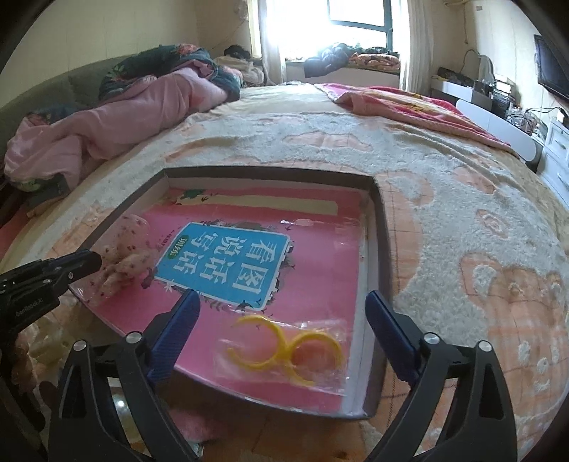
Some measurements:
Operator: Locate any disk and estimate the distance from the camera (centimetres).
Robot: Not found.
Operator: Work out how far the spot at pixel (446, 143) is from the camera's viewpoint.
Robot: Approximately 39.7 cm.
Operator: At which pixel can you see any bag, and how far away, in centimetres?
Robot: (285, 352), 11.4 cm
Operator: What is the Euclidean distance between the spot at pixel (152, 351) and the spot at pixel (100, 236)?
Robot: Approximately 22.4 cm.
